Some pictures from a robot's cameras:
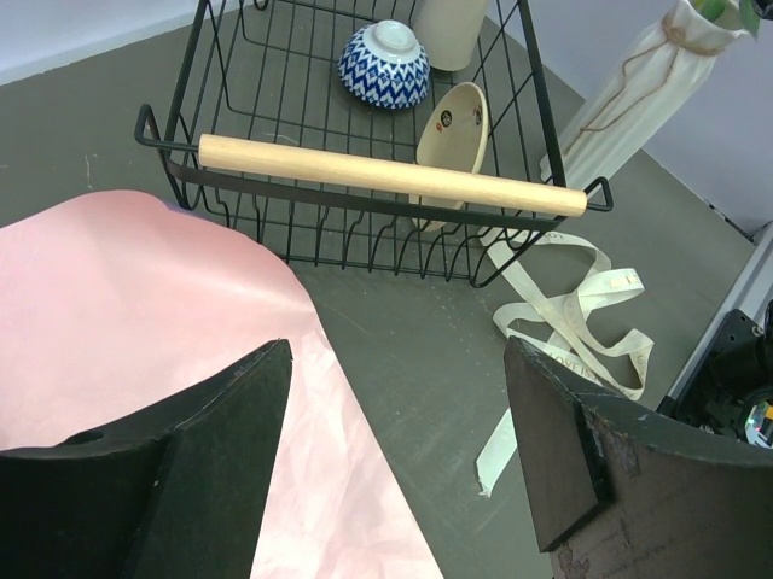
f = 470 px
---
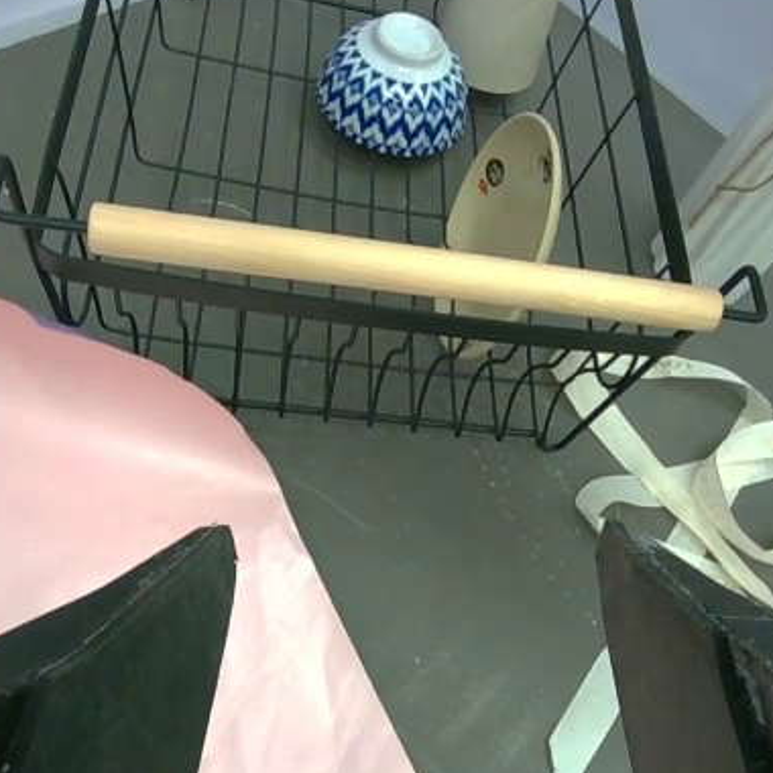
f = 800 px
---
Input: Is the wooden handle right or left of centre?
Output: left
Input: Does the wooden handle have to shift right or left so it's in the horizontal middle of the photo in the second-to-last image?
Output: right
